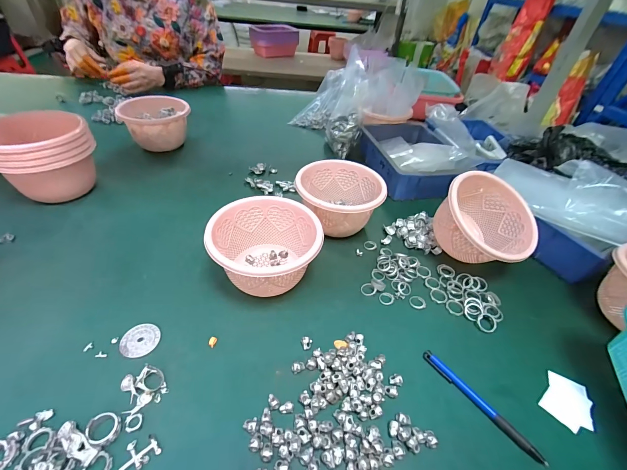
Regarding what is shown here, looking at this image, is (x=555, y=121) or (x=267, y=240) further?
(x=555, y=121)

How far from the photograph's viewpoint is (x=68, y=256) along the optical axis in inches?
17.32

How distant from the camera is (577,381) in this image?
0.352m

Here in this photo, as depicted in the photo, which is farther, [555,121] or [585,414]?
[555,121]

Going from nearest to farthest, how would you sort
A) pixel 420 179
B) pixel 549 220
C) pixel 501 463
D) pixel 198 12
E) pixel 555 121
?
pixel 501 463, pixel 549 220, pixel 420 179, pixel 198 12, pixel 555 121

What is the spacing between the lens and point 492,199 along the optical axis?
49.4cm

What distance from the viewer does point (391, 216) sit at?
579 mm

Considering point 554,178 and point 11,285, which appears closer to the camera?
point 11,285

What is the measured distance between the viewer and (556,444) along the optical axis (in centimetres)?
30.3

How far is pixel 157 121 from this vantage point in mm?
625

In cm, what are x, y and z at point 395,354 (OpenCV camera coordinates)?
(10.1, 14.8, 36.3)

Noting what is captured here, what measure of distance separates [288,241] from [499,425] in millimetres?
340

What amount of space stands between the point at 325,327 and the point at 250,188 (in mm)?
343

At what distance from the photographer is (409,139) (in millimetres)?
754

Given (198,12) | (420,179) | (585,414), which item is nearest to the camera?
(585,414)

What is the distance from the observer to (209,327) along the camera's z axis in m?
0.374

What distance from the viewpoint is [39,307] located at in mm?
377

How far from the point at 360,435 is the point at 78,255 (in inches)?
18.07

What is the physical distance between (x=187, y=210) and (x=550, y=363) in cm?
59.7

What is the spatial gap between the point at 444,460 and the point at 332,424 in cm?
11.2

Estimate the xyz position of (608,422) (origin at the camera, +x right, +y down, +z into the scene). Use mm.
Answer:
(326, 207, 325)

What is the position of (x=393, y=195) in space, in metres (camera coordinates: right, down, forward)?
(0.164, -0.081, 0.607)

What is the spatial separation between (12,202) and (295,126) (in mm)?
641
